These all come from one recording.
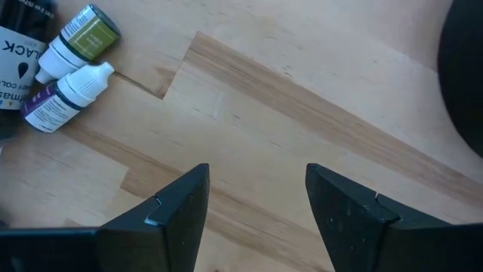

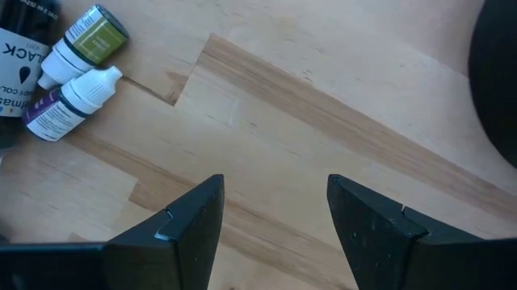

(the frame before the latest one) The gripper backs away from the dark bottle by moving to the right.
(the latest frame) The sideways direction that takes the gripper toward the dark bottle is left.
